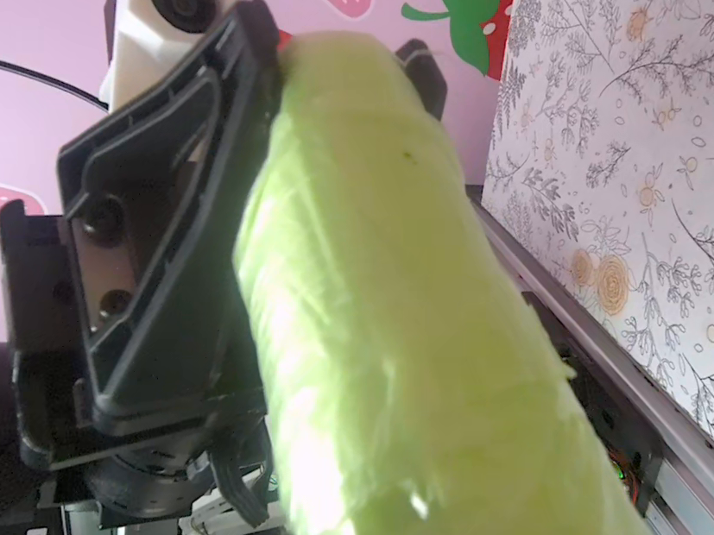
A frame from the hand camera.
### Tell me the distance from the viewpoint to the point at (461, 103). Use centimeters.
63.3 centimeters.

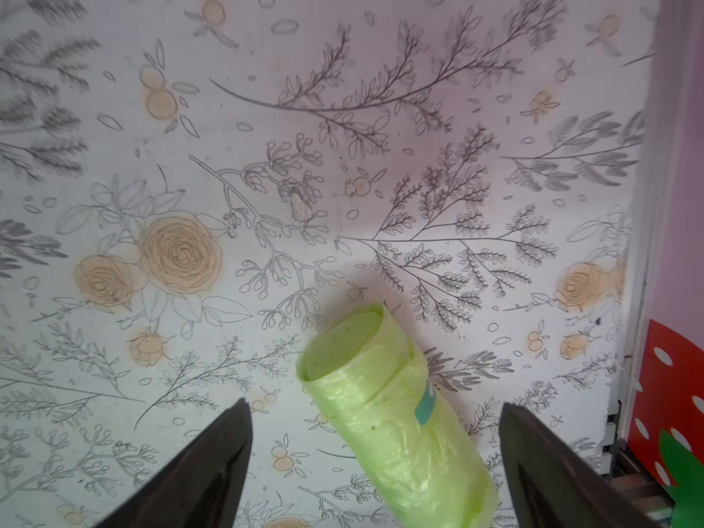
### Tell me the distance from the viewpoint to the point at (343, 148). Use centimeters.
14.5 centimeters.

